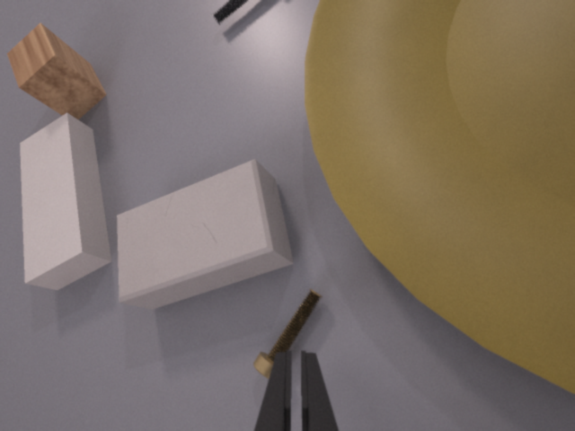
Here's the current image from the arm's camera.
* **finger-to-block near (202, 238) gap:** 5 centimeters
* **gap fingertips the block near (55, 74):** 17 centimeters
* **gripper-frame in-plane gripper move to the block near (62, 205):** left 10 centimeters / up 3 centimeters
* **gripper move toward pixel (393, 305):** right 3 centimeters / up 1 centimeter / forward 2 centimeters
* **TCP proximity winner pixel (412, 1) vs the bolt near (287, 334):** the bolt near (287, 334)
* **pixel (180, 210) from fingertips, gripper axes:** left 4 centimeters / up 3 centimeters / forward 4 centimeters
